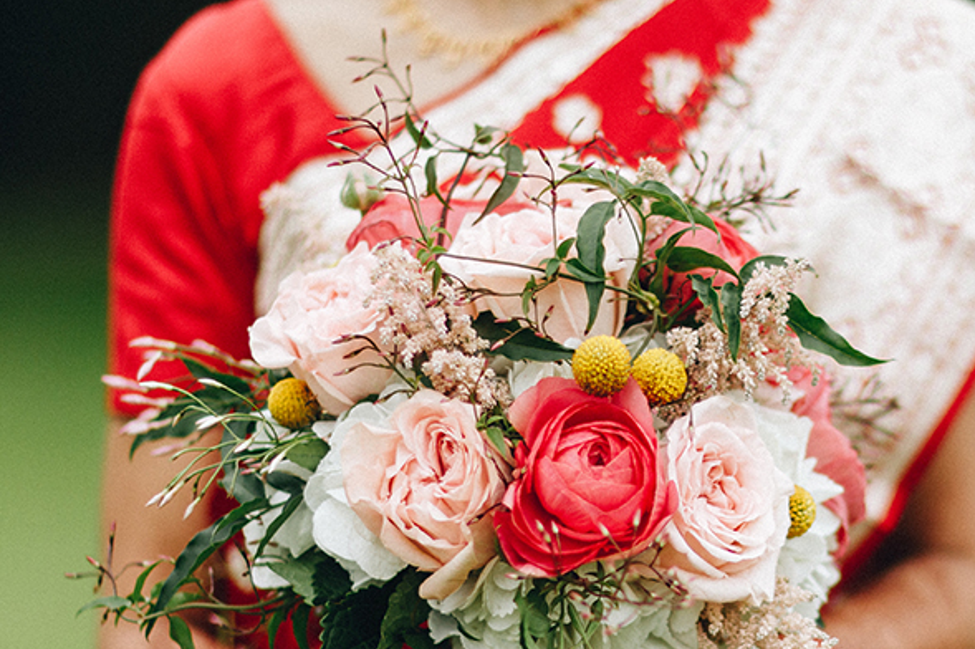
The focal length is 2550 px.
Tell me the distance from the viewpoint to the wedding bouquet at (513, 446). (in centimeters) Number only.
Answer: 100.9
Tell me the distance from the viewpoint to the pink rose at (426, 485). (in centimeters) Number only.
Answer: 98.9
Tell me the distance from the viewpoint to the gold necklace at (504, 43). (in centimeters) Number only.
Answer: 130.2
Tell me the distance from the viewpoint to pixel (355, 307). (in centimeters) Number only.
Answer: 101.6
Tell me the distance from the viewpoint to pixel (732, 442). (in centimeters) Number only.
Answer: 100.6
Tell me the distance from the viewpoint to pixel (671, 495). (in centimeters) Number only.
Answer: 99.3
